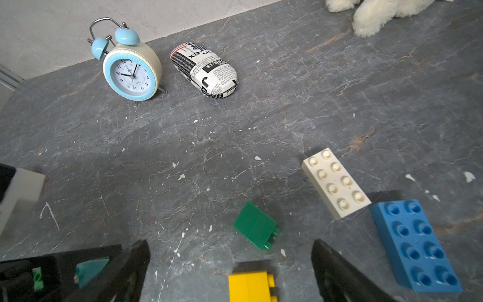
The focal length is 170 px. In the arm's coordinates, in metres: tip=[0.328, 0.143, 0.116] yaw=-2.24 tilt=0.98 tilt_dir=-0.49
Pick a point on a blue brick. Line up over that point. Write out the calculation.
Blue brick: at (415, 245)
Spot straight below the gripper: (254, 248)
Error right in the picture ≈ 0.135 m
Error up in the picture ≈ 0.003 m
Picture right, in the arm's axes = (cos(yaw), sin(yaw)) = (cos(-2.24), sin(-2.24)) = (-0.620, -0.784)
Picture up, in the arm's axes = (-sin(yaw), cos(yaw)) = (0.784, -0.620)
Move = error right · picture right + error up · picture up = 0.135 · (-0.620, -0.784) + 0.003 · (0.784, -0.620) = (-0.081, -0.108) m
Goal = tip + move = (0.328, 0.143) + (-0.081, -0.108) = (0.247, 0.035) m
Length of the move = √((-0.081)² + (-0.108)²) = 0.135 m
Lined up before moving (within 0.02 m)? 0.135 ≥ 0.02, so no
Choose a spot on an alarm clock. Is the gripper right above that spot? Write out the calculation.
Alarm clock: at (130, 70)
Spot straight below the gripper: (254, 248)
Error right in the picture ≈ -0.188 m
Error up in the picture ≈ 0.241 m
Picture right, in the arm's axes = (cos(yaw), sin(yaw)) = (cos(-2.24), sin(-2.24)) = (-0.620, -0.784)
Picture up, in the arm's axes = (-sin(yaw), cos(yaw)) = (0.784, -0.620)
Move = error right · picture right + error up · picture up = -0.188 · (-0.620, -0.784) + 0.241 · (0.784, -0.620) = (0.306, -0.002) m
Goal = tip + move = (0.328, 0.143) + (0.306, -0.002) = (0.634, 0.141) m
Length of the move = √(0.306² + (-0.002)²) = 0.306 m
Lined up (within 0.02 m)? 0.306 ≥ 0.02, so no
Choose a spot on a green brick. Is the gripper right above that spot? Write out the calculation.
Green brick: at (255, 229)
Spot straight below the gripper: (254, 248)
Error right in the picture ≈ 0.001 m
Error up in the picture ≈ 0.016 m
Picture right, in the arm's axes = (cos(yaw), sin(yaw)) = (cos(-2.24), sin(-2.24)) = (-0.620, -0.784)
Picture up, in the arm's axes = (-sin(yaw), cos(yaw)) = (0.784, -0.620)
Move = error right · picture right + error up · picture up = 0.001 · (-0.620, -0.784) + 0.016 · (0.784, -0.620) = (0.012, -0.011) m
Goal = tip + move = (0.328, 0.143) + (0.012, -0.011) = (0.340, 0.132) m
Length of the move = √(0.012² + (-0.011)²) = 0.016 m
Lined up (within 0.02 m)? 0.016 < 0.02, so yes
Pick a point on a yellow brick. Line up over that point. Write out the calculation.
Yellow brick: at (251, 286)
Spot straight below the gripper: (254, 248)
Error right in the picture ≈ -0.004 m
Error up in the picture ≈ -0.030 m
Picture right, in the arm's axes = (cos(yaw), sin(yaw)) = (cos(-2.24), sin(-2.24)) = (-0.620, -0.784)
Picture up, in the arm's axes = (-sin(yaw), cos(yaw)) = (0.784, -0.620)
Move = error right · picture right + error up · picture up = -0.004 · (-0.620, -0.784) + (-0.030) · (0.784, -0.620) = (-0.021, 0.022) m
Goal = tip + move = (0.328, 0.143) + (-0.021, 0.022) = (0.307, 0.165) m
Length of the move = √((-0.021)² + 0.022²) = 0.030 m
Lined up before moving (within 0.02 m)? 0.030 ≥ 0.02, so no
